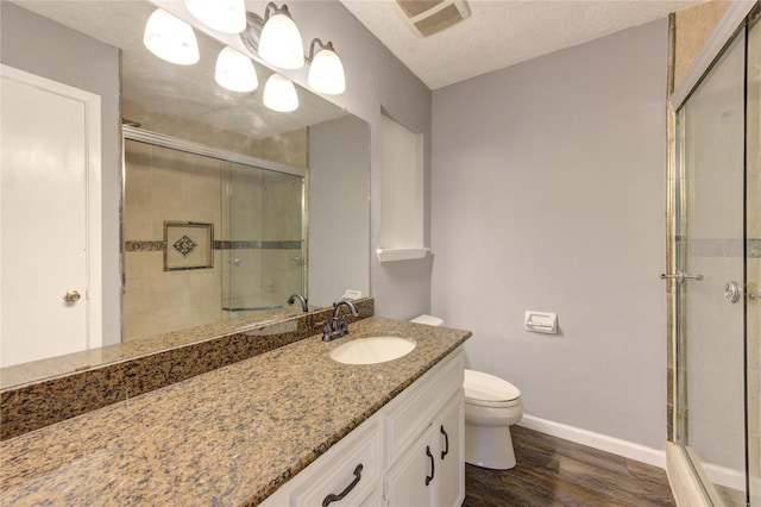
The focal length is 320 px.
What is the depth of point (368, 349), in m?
1.396
